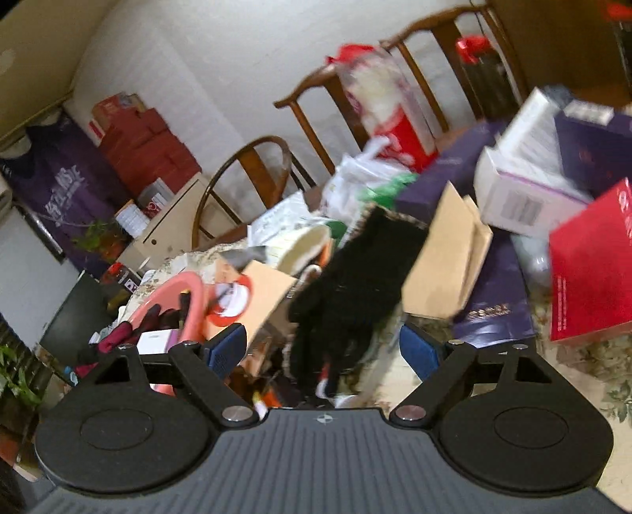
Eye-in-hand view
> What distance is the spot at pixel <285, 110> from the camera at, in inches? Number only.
51.8
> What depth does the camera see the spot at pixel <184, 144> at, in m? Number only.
1.532
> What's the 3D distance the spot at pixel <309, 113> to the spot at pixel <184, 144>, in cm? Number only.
80.1
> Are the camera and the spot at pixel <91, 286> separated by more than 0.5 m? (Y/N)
Y
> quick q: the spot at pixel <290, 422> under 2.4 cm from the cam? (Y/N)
N
